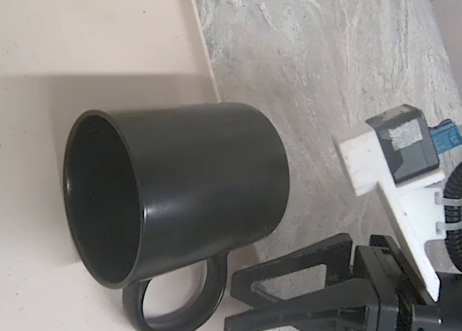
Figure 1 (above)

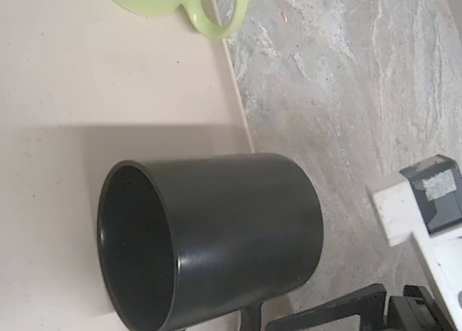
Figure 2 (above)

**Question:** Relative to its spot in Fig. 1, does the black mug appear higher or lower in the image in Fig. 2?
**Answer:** Lower

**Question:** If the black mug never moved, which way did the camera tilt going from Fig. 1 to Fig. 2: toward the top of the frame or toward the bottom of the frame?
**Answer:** Toward the top of the frame

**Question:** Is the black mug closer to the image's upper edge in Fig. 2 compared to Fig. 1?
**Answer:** No

